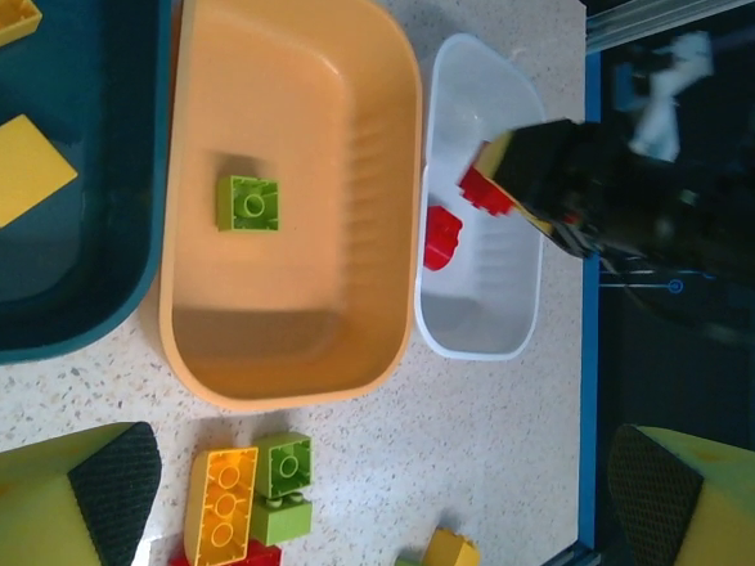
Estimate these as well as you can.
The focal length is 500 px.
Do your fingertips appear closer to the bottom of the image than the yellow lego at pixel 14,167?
Yes.
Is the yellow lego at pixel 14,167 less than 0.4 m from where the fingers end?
yes
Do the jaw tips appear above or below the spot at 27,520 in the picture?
In the picture, the jaw tips are above the spot at 27,520.
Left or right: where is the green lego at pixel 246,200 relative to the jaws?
Left.
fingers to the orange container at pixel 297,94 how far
Around 0.298 m, I'd say.
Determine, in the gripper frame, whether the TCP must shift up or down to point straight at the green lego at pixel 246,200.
Move down.
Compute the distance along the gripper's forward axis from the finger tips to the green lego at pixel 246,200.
About 0.211 m.
